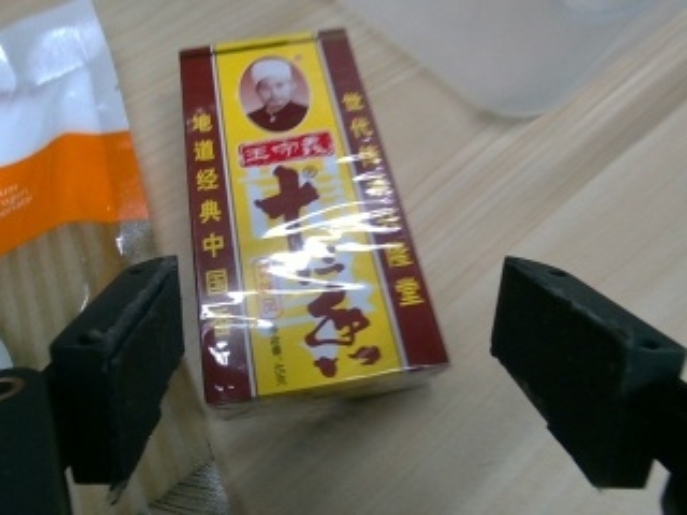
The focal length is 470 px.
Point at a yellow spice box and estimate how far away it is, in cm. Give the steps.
Location: (308, 213)
Edge pixels: (192, 227), (399, 204)
Size in pixels = sqrt((399 - 192)^2 + (227 - 204)^2) = 208 px
Physical size: about 5.7 cm
Depth = focal length * physical size / size in pixels = 470 * 5.7 / 208 = 12.9 cm
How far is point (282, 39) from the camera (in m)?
0.159
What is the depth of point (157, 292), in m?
0.084
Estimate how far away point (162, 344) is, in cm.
8.6
